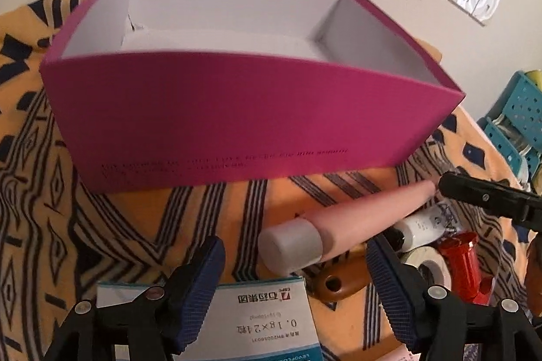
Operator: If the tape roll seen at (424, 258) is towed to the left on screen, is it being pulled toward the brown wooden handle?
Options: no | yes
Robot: yes
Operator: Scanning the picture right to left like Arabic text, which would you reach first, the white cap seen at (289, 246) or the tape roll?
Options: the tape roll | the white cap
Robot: the tape roll
